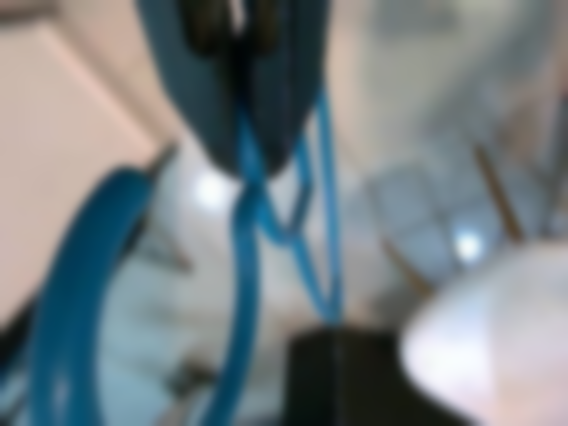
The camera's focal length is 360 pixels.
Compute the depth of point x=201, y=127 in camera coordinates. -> 7.6 centimetres
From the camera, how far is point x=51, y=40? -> 78.8 centimetres
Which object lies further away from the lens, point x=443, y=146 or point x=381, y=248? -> point x=381, y=248
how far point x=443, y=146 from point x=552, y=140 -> 25.3 centimetres
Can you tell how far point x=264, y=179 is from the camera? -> 9.0 centimetres
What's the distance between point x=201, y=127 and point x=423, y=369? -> 79.8 centimetres
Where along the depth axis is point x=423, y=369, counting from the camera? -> 73.5 centimetres
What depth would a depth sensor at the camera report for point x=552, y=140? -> 85.5 centimetres
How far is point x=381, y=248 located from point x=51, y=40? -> 97.8 centimetres
